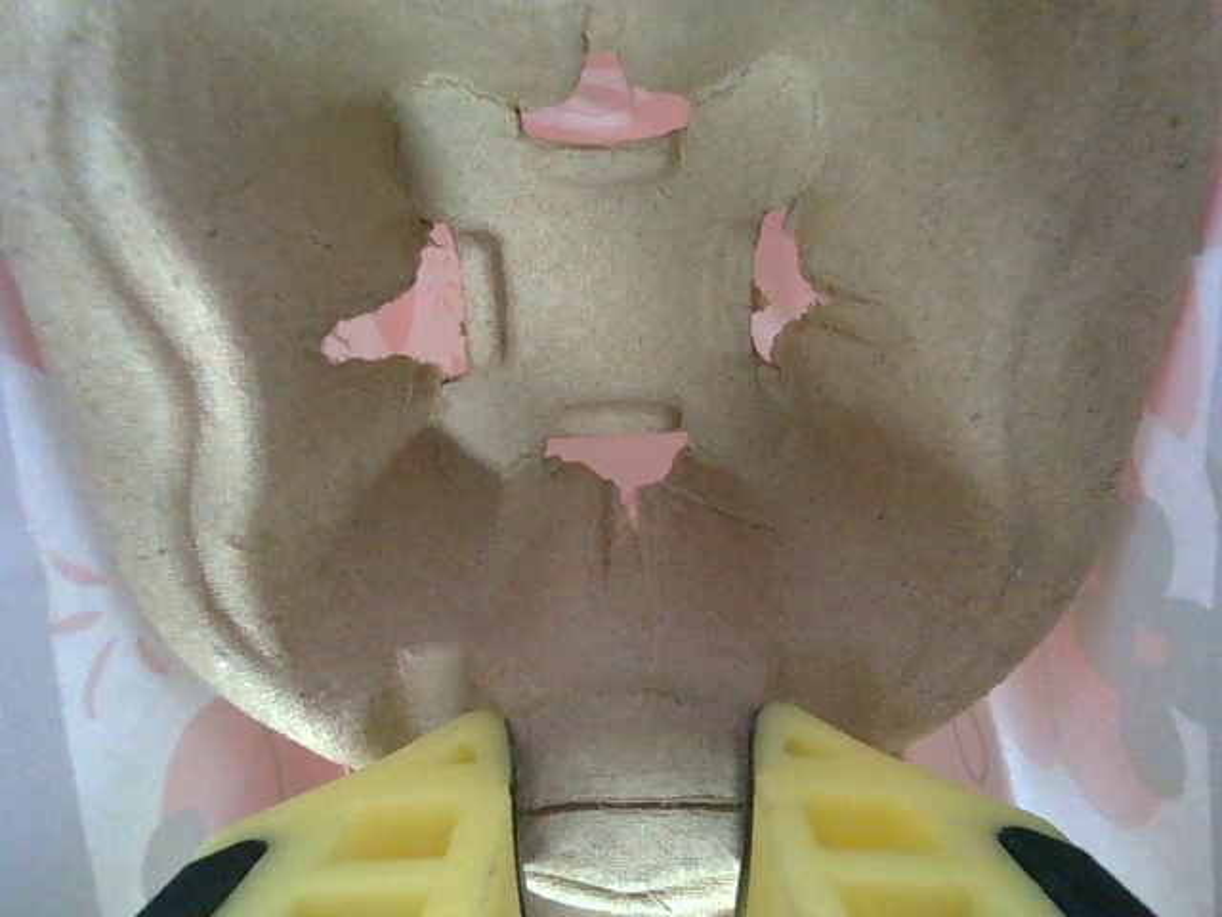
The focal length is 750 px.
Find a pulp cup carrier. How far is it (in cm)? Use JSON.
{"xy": [611, 287], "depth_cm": 10.3}
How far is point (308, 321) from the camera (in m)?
0.082
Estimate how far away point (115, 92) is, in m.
0.063
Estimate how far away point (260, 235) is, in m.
0.076
